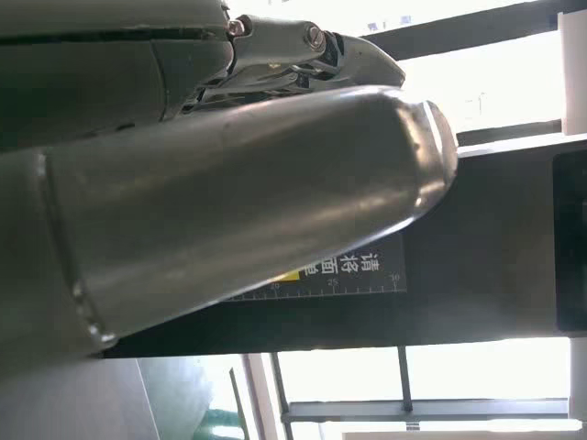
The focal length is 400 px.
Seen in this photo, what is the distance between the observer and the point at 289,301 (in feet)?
1.033

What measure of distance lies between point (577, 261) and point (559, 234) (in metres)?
0.023

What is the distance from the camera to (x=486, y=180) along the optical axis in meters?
0.267

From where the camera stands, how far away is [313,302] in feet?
1.020

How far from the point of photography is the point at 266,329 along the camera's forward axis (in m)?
0.324

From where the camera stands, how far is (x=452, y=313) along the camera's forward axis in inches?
11.36

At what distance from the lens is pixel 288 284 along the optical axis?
0.313 m

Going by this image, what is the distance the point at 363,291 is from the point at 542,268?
124 millimetres

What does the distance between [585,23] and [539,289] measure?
1565 millimetres

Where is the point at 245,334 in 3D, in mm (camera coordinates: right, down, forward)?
(-40, 95, 329)

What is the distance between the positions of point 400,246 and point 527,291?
9.2 centimetres

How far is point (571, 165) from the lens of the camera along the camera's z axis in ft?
0.836

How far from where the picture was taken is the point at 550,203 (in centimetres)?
26.1

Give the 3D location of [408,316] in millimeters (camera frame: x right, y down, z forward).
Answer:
(86, 73, 297)

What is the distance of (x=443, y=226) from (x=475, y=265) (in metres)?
0.036

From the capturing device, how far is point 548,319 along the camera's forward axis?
276 millimetres

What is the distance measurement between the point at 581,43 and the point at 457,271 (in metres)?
1.559

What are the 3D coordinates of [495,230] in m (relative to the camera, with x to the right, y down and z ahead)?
(0.139, 0.007, 0.271)
